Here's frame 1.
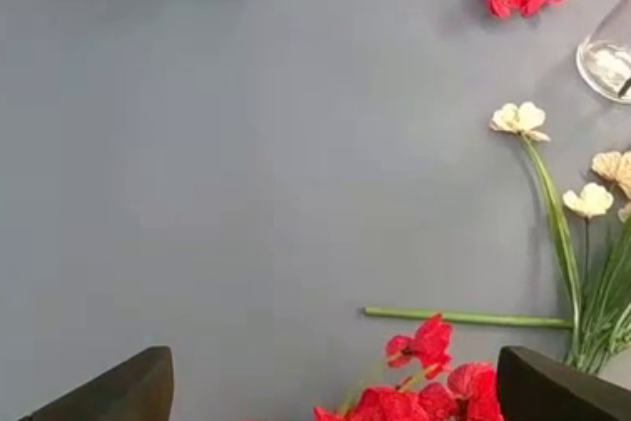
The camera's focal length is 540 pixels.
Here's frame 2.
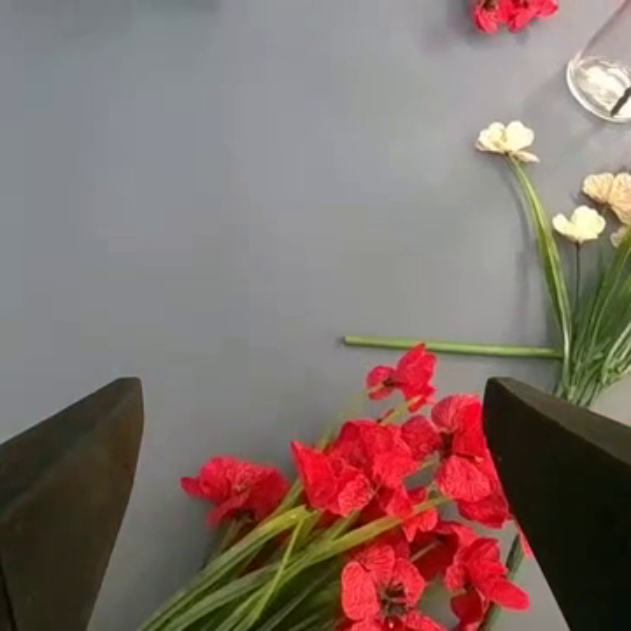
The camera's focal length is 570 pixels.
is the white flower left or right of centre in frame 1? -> right
